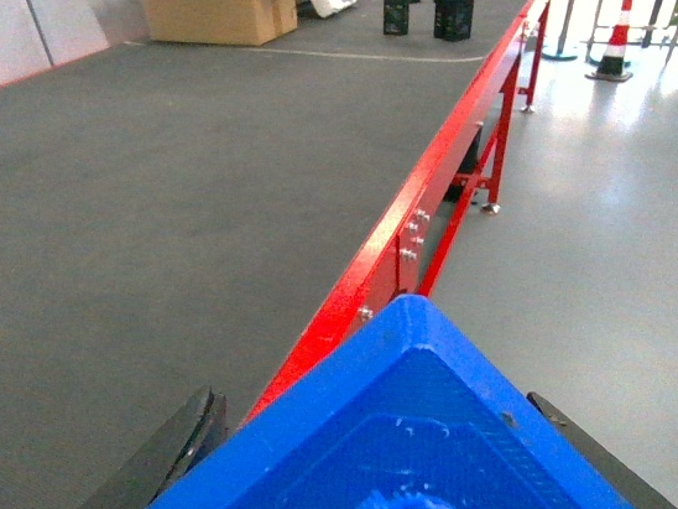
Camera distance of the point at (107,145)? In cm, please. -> ~100.9 cm
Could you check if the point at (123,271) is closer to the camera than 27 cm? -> Nope
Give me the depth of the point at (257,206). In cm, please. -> ~77.4 cm
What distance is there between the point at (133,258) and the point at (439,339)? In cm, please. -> ~66.5 cm
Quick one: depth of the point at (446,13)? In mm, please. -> ~1551 mm
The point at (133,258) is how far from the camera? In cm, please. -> ~66.5 cm
